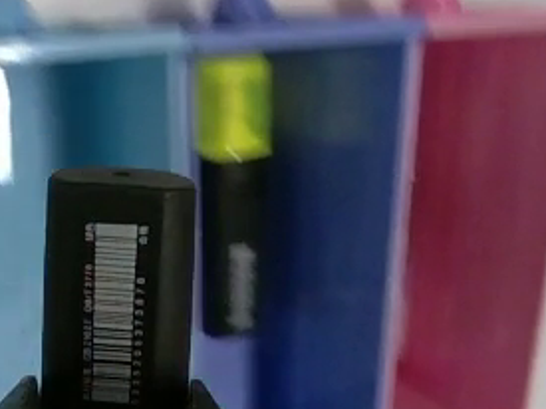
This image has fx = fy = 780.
Prompt: Checking: how far is the surface at (4, 406) from my camera right now? Reply in plain English.
Response: Depth: 12.0 cm.

Prompt: Check whether the distance from the camera to the surface at (159, 300) is below 20 cm.
Response: Yep.

Prompt: How far into the scene is the surface at (241, 342), counting from the camera? Reply in plain English.
Response: Roughly 31.8 cm from the viewpoint.

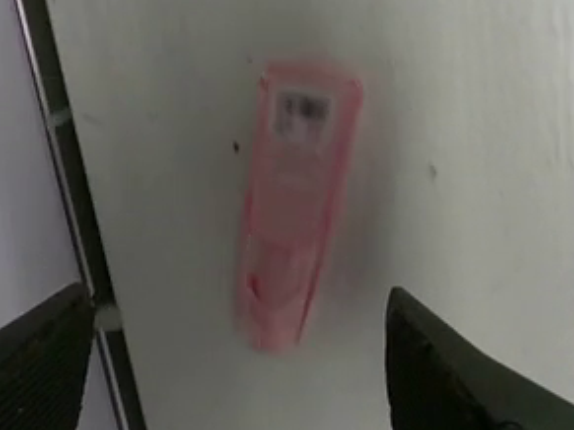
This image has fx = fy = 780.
Prompt: Checking: how far is the surface at (28, 395) from my camera right now? Reply in plain English.
Response: Depth: 11.0 cm.

Prompt: Check whether the distance from the camera to the surface at (188, 346) is below 34 cm.
Response: Yep.

Prompt: How far into the scene is the surface at (198, 379), counting from the camera? Reply in plain English.
Response: Roughly 24.4 cm from the viewpoint.

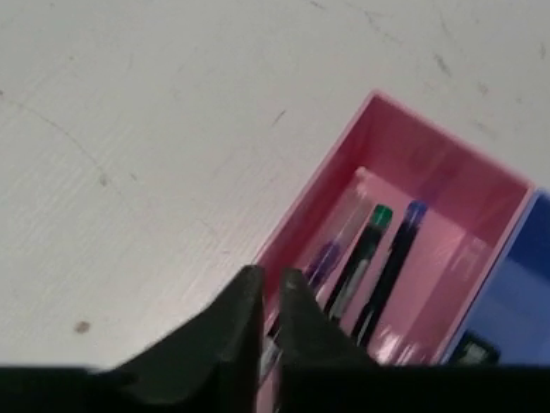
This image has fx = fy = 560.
Prompt: Checking: how far is the surface at (14, 16) from my camera right now? Reply in plain English.
Response: Depth: 31.6 cm.

Prompt: Check whether the distance from the camera to the surface at (463, 28) is below 22 cm.
Response: Nope.

Prompt: How far into the scene is the surface at (475, 374), counting from the camera? Reply in plain English.
Response: Roughly 3.4 cm from the viewpoint.

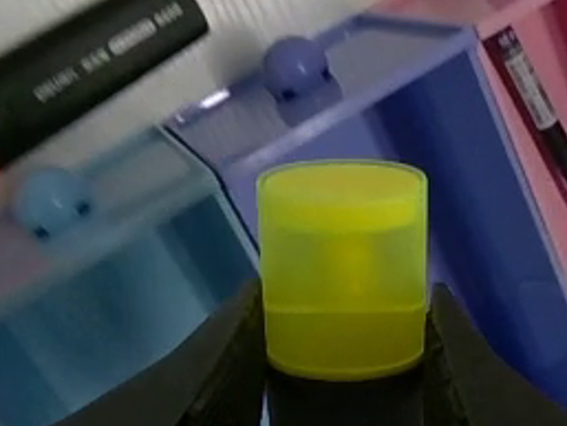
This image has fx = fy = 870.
Prompt: Checking: how far is the surface at (20, 376) from my camera right now? Reply in plain English.
Response: Depth: 25.9 cm.

Prompt: Check whether the distance from the camera to the surface at (519, 184) is below 10 cm.
Response: Nope.

Prompt: How far into the scene is the surface at (144, 175), counting from the camera? Reply in plain English.
Response: Roughly 23.3 cm from the viewpoint.

